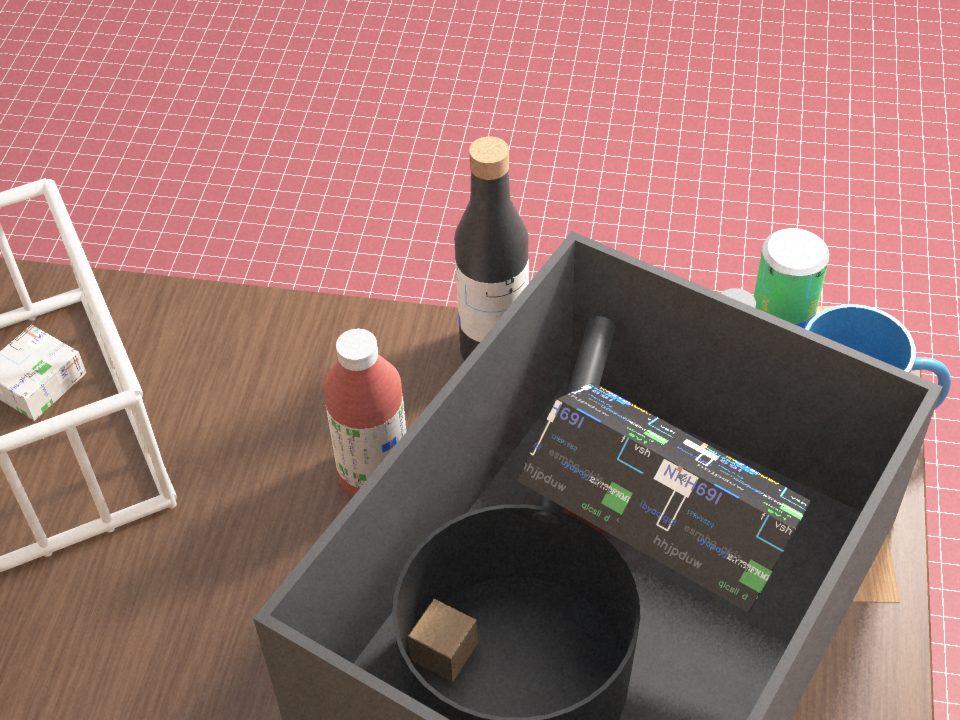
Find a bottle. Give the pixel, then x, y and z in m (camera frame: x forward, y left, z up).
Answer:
[362,408], at (1.074, 0.088, -0.036)

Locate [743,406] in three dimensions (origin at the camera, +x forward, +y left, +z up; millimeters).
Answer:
(1130, -208, -37)

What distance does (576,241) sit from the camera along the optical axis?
1.106 m

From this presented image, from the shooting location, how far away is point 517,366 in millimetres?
1109

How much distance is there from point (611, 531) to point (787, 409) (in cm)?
22.8

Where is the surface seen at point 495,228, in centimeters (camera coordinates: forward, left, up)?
(112.1, -1.2, 10.3)

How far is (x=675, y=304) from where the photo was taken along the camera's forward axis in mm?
1092

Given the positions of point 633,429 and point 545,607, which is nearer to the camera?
point 633,429

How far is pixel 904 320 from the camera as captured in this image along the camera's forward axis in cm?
210.4

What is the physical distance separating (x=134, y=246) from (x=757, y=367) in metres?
1.388

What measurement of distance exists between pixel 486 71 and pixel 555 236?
1.381ft

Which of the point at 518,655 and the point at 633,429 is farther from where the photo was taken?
the point at 518,655

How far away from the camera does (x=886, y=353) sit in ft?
3.802

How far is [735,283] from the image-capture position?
2160mm

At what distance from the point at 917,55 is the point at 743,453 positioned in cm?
155.6

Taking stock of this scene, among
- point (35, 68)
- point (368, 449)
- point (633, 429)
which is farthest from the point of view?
point (35, 68)

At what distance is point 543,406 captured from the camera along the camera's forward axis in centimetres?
120.4

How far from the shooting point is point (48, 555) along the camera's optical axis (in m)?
1.133
